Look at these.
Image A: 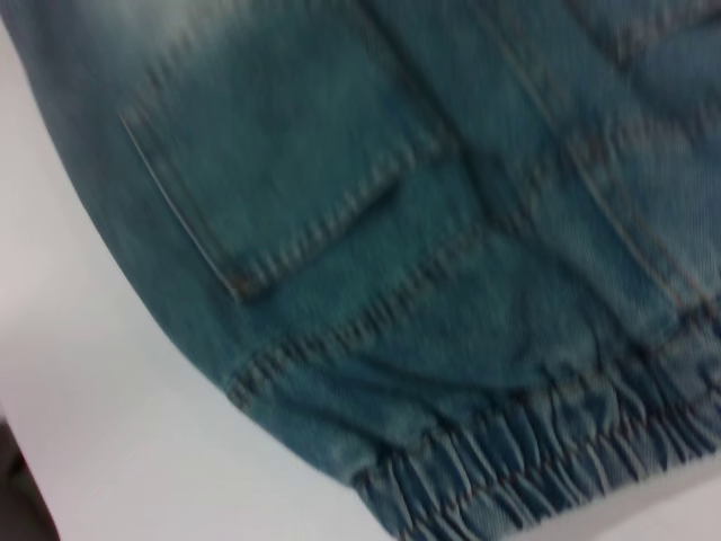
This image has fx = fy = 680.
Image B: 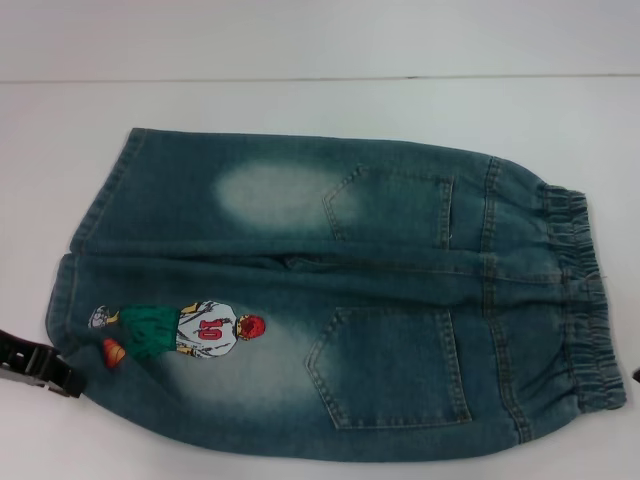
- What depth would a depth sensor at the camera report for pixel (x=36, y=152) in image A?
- 0.339 m.
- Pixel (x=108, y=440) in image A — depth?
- 0.290 m.
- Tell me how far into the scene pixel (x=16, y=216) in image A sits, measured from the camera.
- 0.332 m.
